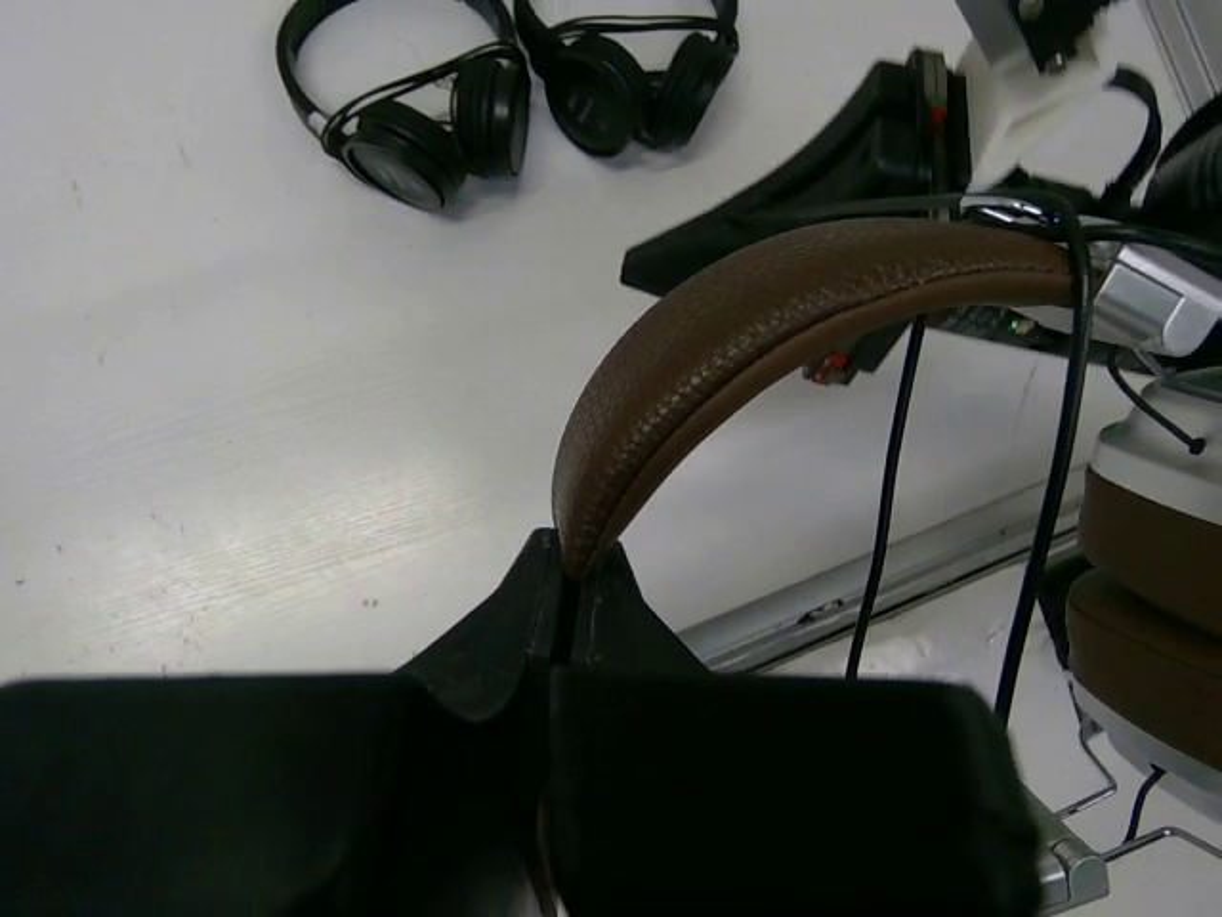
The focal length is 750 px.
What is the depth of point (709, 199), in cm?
51.3
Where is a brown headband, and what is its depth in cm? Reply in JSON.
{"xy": [774, 306], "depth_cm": 10.5}
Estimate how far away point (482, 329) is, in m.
0.47
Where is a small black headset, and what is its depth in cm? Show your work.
Pixel: (401, 151)
Opposite edges: (293, 105), (527, 105)
Apparent span = 527 - 293 = 234 px
True span ≈ 14.0 cm
Distance = focal length · true span / apparent span = 750 · 14.0 / 234 = 44.9 cm
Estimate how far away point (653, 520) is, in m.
0.48
